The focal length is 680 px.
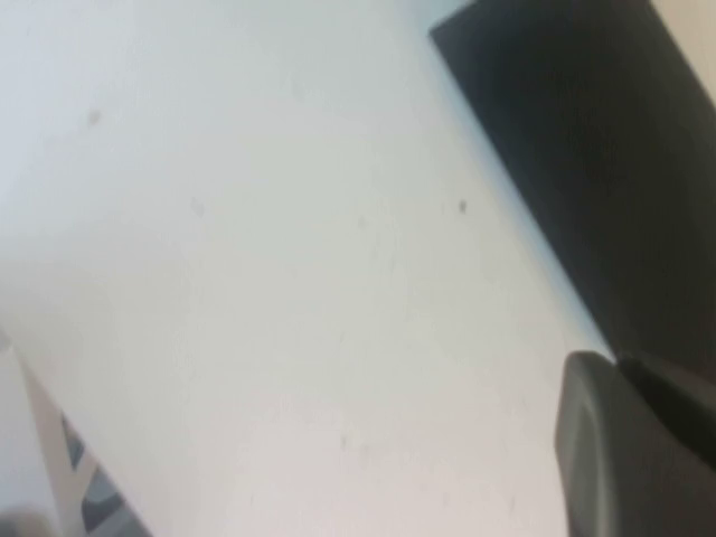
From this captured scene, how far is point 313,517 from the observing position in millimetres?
329

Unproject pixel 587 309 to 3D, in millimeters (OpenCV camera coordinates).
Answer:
(94, 11, 275)

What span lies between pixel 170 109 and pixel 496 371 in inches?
7.97

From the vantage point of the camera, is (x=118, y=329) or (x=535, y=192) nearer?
(x=535, y=192)

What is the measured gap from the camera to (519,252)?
11.18 inches

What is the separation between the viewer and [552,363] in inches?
11.16

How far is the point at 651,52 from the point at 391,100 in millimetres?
105

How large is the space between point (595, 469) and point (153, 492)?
31.1 centimetres

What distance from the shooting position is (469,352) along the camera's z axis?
11.63 inches

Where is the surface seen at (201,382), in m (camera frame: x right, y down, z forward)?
(-0.078, 0.050, 0.346)

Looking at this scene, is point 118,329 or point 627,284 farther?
point 118,329

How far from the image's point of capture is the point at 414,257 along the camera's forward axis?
11.84 inches

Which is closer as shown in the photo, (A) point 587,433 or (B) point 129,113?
(A) point 587,433

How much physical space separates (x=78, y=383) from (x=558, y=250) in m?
0.263

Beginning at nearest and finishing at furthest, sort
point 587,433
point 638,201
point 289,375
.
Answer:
1. point 587,433
2. point 638,201
3. point 289,375

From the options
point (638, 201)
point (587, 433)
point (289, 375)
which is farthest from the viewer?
point (289, 375)

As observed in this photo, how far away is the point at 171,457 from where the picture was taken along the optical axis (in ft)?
1.166

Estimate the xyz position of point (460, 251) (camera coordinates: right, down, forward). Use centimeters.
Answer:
(4.5, -1.4, 29.3)

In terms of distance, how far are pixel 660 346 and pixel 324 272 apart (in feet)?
0.476

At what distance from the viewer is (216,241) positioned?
33.6cm

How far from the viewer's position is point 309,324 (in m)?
0.322

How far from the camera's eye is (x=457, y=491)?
30.3 centimetres

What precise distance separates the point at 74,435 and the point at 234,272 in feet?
0.459
